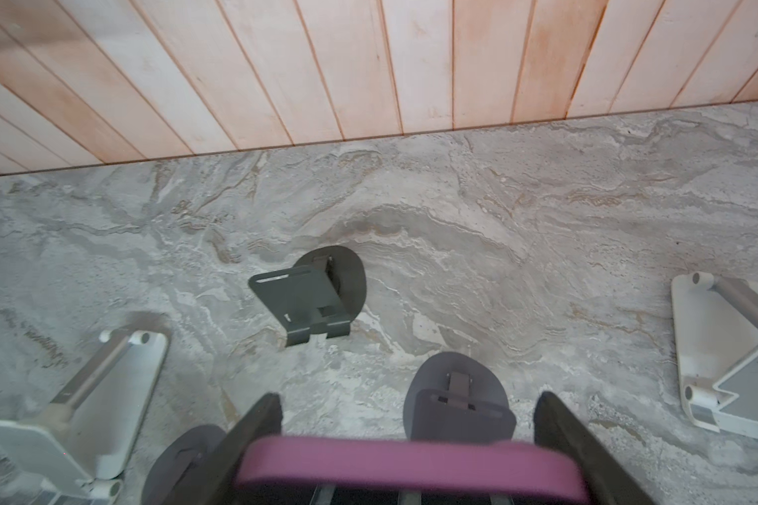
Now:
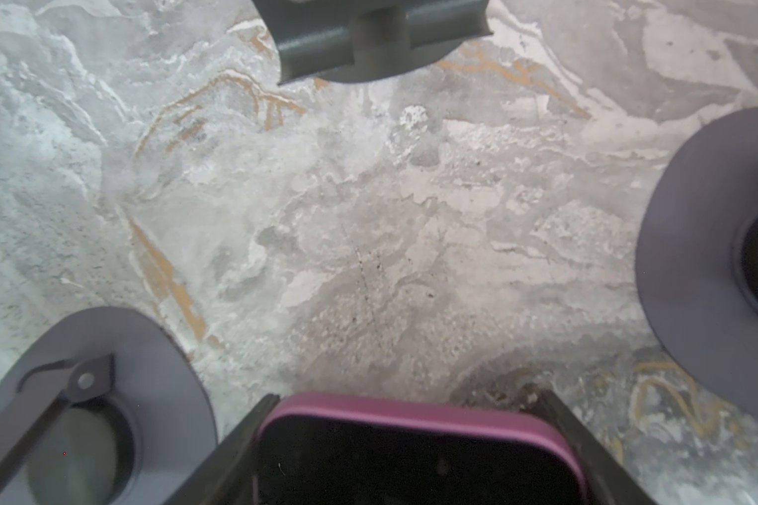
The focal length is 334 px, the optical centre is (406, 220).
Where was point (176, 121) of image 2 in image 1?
[245, 346]
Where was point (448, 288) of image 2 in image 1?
[337, 418]
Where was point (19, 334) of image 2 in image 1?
[167, 437]
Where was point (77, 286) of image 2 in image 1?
[195, 416]
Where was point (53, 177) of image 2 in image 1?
[192, 367]
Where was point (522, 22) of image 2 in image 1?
[373, 314]
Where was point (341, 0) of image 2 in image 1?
[306, 322]
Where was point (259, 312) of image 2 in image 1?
hidden
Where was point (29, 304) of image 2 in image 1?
[173, 424]
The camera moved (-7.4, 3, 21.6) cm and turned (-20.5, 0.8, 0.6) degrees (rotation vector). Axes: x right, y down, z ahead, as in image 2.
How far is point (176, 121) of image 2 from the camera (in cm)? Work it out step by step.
Same point in image 1: (245, 346)
Lens distortion: small, but non-square pixels can throw off triangulation
Depth by eye ≈ 12.2 cm
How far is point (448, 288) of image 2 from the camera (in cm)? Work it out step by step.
Same point in image 1: (337, 418)
Lens distortion: small, but non-square pixels can throw off triangulation
Depth by eye ≈ 10.4 cm
